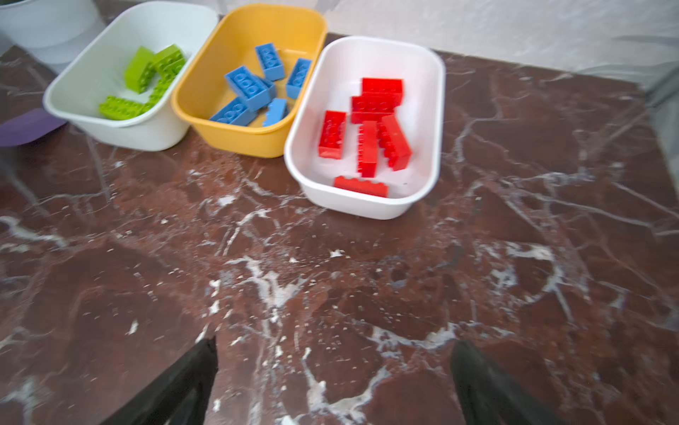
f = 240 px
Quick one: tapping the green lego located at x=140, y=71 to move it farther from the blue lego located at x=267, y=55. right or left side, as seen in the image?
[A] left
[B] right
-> B
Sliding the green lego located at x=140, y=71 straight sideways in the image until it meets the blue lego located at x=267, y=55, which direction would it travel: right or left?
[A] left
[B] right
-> B
